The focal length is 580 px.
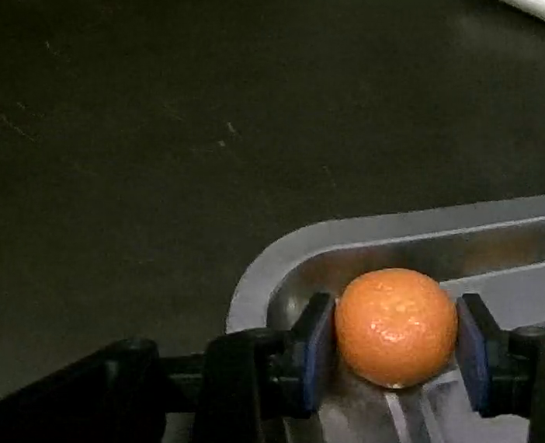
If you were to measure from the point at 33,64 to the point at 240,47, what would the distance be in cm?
10.1

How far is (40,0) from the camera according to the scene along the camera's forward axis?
286mm

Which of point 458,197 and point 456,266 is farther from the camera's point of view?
point 458,197

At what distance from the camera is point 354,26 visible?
276 millimetres

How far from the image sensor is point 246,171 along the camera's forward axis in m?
0.217

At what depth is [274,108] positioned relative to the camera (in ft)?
0.783

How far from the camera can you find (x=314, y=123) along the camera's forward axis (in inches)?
9.18

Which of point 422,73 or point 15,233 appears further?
point 422,73

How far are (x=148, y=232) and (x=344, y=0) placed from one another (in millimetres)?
170

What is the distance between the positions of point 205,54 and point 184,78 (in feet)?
0.066

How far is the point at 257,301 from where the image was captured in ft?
0.546

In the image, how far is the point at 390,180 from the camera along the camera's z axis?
0.216 meters

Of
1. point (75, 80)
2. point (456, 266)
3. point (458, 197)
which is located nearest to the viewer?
point (456, 266)

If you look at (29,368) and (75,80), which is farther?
(75,80)

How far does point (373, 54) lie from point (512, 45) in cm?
7.8

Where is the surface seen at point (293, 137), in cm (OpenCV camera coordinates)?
(0.8, -3.3, 22.8)

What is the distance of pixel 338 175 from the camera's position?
21.7 centimetres

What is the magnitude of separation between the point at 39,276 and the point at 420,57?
0.194 metres

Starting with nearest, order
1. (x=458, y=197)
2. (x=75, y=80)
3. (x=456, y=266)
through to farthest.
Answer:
1. (x=456, y=266)
2. (x=458, y=197)
3. (x=75, y=80)

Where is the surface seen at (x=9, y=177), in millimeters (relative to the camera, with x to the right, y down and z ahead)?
(-105, -15, 213)

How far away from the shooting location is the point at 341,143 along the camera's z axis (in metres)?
0.227

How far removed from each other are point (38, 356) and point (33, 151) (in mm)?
88

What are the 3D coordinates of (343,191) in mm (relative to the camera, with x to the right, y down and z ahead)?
(26, -11, 212)
